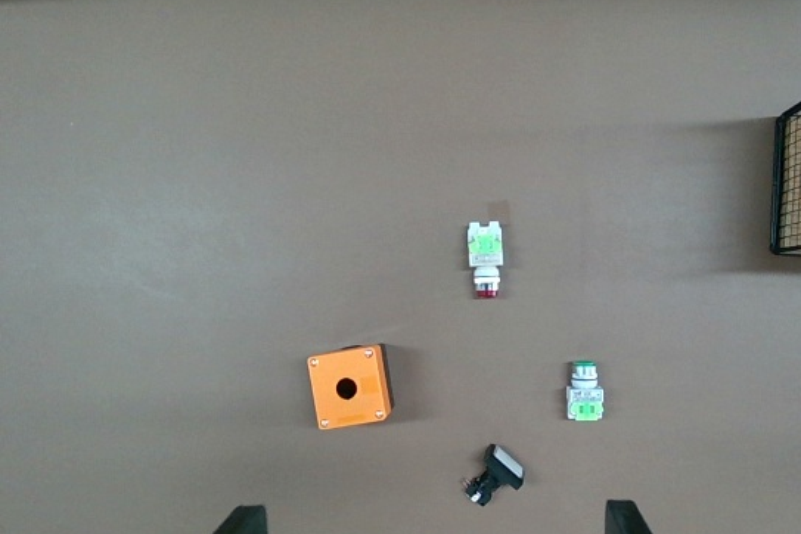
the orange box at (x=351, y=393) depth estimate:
59.4 centimetres
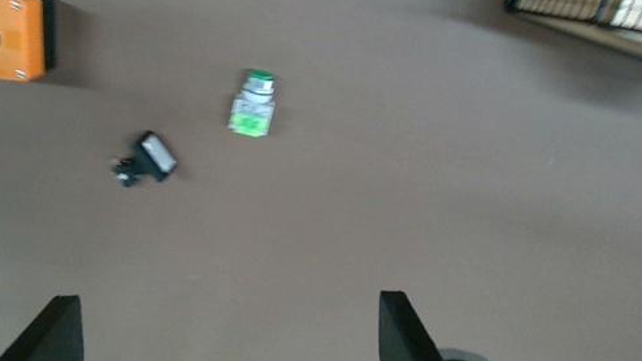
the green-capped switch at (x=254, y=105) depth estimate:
50.6 centimetres
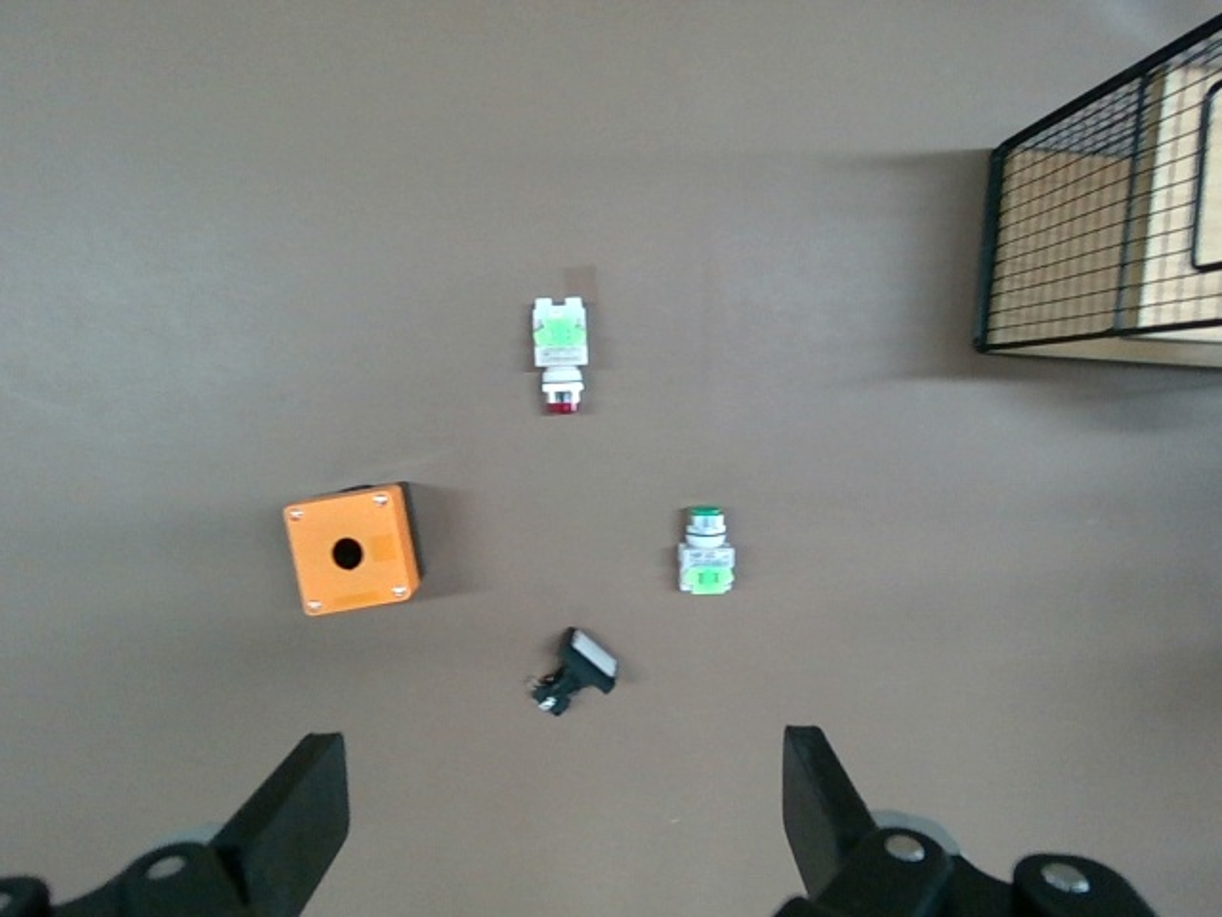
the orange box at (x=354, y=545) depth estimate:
50.4 centimetres
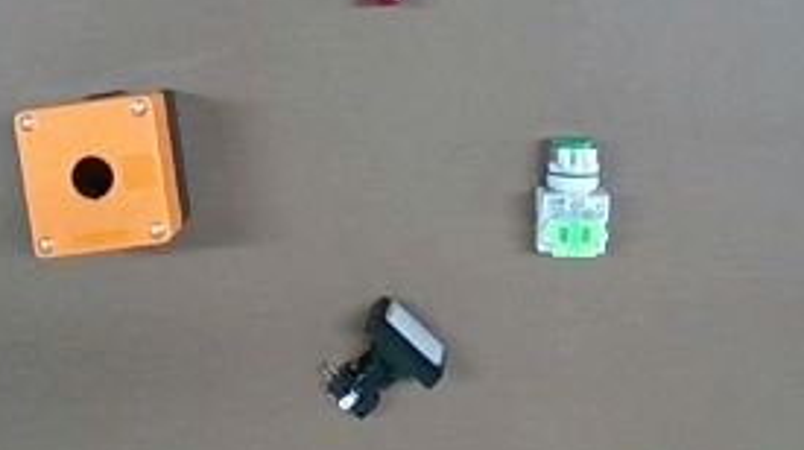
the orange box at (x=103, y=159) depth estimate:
57.8 centimetres
